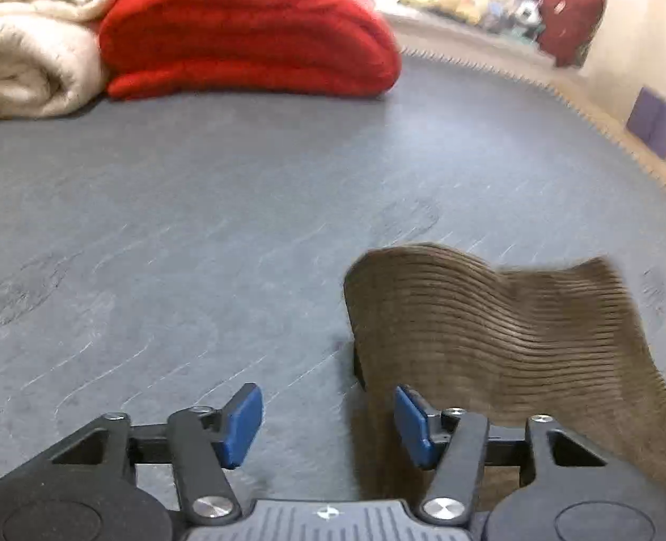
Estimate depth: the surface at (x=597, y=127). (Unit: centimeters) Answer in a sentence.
The distance between the lens and the surface at (x=597, y=127) is 116.4 centimeters.

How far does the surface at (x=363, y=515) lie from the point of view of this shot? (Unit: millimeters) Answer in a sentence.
The range from the camera to the surface at (x=363, y=515) is 58 millimeters.

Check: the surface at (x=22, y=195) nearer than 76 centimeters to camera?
yes

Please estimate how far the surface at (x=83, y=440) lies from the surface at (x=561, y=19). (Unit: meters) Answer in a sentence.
The surface at (x=83, y=440) and the surface at (x=561, y=19) are 1.884 meters apart.

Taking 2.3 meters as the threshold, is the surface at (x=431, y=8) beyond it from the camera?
no

